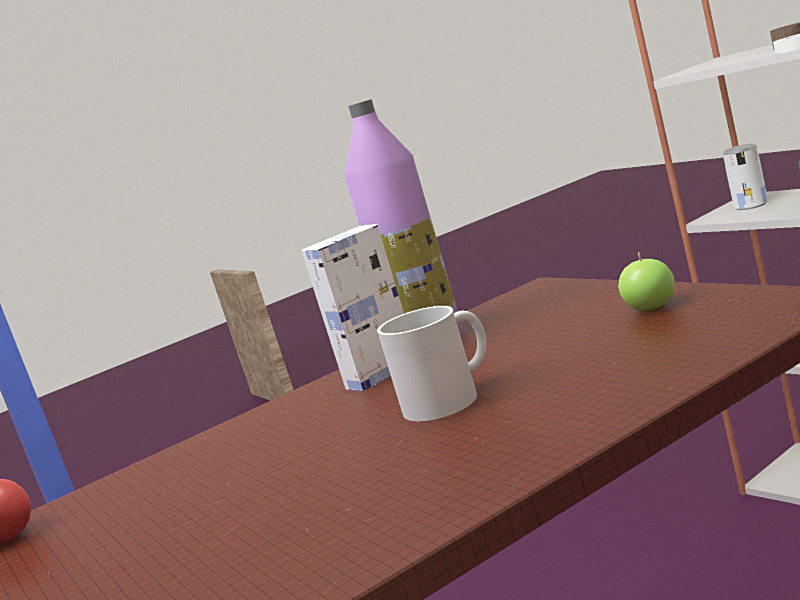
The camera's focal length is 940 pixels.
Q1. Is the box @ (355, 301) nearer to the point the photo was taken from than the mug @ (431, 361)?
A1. no

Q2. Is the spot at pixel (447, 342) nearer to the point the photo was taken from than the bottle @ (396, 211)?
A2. yes

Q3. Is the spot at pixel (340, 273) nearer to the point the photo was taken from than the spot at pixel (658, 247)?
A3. yes

